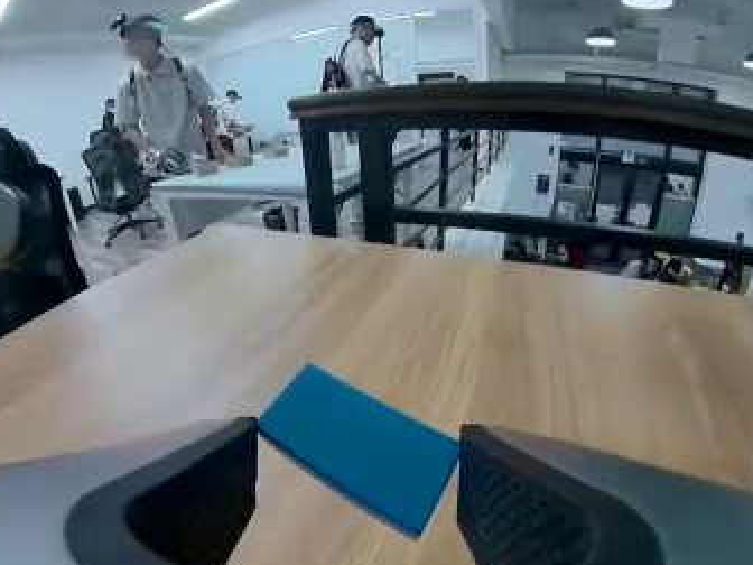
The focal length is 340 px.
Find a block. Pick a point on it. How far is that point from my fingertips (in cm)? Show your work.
Where the fingertips would meet: pixel (337, 426), depth ≈ 10.7 cm
Block: pixel (350, 436), depth ≈ 9.6 cm
Ahead = object depth - fingertip depth = 9.6 - 10.7 = -1.1 cm
Right of the fingertips ≈ 0.5 cm
Down from the fingertips ≈ -0.2 cm
Distance = √(ahead² + right² + down²) = √((-1.1)² + 0.5² + (-0.2)²) = 1.2 cm
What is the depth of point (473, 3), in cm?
374.8
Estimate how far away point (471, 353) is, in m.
0.327
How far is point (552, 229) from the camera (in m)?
0.557
